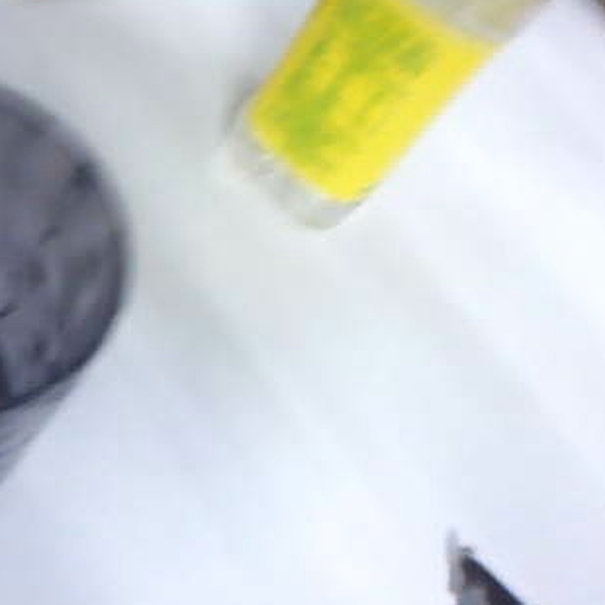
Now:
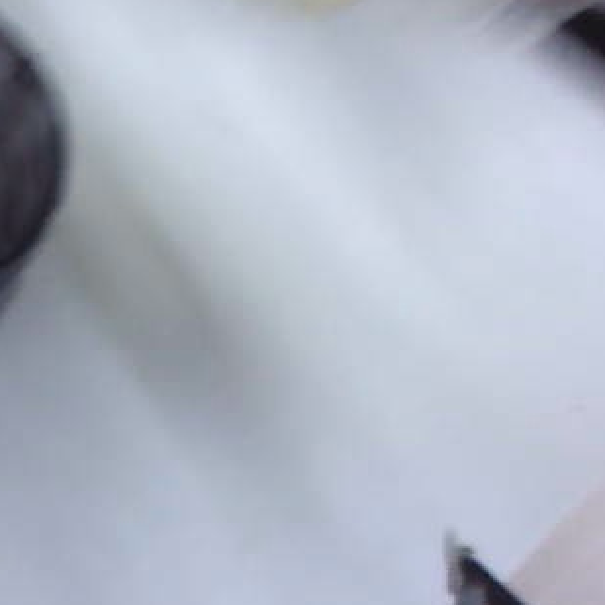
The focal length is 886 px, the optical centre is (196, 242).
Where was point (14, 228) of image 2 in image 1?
[68, 321]
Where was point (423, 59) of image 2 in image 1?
[448, 144]
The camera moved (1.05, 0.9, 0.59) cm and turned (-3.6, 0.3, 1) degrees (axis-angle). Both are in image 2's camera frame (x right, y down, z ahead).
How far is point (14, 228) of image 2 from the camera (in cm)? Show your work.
In image 1: (68, 321)
Lens distortion: small
With the camera's turn undone = (68, 321) rotated by (3.6, -0.3, -1) degrees = (65, 267)
Parallax in x = 65 - 14 = 51 px
Pixels from centre = 65 - 196 = -131 px
Depth = (focal length × move right - pixels from centre × move ahead) / parallax = (886 × 1.05 - (-131) × 0.59) / 51 = (930.3 - (-77.29)) / 51 = 1007.59 / 51 = 19.8 cm
